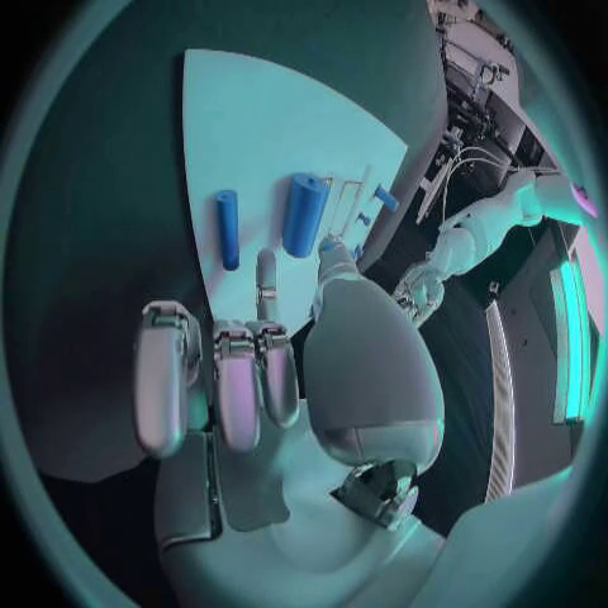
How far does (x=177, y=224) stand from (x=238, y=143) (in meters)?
0.06

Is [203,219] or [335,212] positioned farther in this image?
[335,212]

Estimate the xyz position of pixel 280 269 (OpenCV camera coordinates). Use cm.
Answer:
(-2.5, -3.3, 20.5)

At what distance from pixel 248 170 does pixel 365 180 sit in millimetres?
186

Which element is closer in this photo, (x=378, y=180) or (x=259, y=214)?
(x=259, y=214)

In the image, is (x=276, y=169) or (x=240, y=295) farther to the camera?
(x=240, y=295)

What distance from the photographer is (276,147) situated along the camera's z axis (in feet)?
0.35

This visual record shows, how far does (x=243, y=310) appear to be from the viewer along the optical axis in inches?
7.74

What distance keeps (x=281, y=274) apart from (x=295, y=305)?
3.99 inches

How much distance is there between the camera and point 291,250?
6.27 inches

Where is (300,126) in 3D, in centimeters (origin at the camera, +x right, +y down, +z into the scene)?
(0.0, -11.1, 10.7)

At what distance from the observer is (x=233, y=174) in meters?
0.10

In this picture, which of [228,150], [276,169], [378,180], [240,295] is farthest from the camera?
[378,180]

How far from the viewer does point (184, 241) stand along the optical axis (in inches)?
4.01

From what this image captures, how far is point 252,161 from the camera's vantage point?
10.1 cm

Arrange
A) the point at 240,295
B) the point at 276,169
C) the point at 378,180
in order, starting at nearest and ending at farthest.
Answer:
1. the point at 276,169
2. the point at 240,295
3. the point at 378,180

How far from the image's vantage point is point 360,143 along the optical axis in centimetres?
16.3

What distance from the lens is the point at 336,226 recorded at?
222mm

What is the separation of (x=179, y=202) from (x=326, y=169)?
13.8 centimetres

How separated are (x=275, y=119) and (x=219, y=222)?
2.75 inches

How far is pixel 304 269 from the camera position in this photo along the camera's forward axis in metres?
0.25

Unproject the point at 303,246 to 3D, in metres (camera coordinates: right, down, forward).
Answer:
(0.002, -0.042, 0.156)
